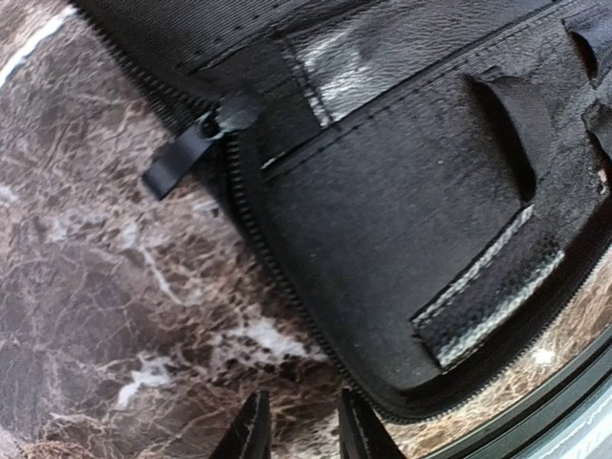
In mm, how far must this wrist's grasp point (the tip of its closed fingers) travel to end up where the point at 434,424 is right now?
57

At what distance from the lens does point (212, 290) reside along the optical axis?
0.088 meters

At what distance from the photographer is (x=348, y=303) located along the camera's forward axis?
86 mm

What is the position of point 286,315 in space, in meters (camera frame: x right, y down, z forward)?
(-0.003, 0.024, 0.092)

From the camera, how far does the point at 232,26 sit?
7.2cm

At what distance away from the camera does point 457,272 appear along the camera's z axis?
88mm

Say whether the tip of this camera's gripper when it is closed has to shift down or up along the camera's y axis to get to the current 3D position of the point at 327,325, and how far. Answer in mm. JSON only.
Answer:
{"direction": "up", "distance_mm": 29}

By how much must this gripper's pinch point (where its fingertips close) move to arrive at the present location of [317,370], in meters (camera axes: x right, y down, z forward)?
(0.004, -0.011, 0.003)

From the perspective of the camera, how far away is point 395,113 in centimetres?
7.9

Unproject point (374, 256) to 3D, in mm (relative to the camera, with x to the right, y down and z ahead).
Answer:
(20, 7, 85)

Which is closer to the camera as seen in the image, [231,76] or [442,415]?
[231,76]

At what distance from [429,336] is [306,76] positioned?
80 millimetres

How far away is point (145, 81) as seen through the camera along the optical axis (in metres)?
0.070

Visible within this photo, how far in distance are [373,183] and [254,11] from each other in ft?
0.180

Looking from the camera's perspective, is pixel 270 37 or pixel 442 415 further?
pixel 442 415

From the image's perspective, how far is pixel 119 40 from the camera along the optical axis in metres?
0.067

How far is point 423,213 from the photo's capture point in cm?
8.4

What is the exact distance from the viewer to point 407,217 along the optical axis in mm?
84

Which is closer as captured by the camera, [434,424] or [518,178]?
[518,178]

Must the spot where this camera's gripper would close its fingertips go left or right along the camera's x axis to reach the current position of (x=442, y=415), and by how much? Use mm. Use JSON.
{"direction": "right", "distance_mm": 49}

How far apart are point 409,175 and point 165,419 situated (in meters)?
0.109

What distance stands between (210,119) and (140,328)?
6.3 centimetres

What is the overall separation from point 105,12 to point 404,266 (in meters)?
0.113

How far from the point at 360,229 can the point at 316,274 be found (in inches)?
0.63

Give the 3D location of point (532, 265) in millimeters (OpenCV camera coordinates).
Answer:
(77, 11, 88)
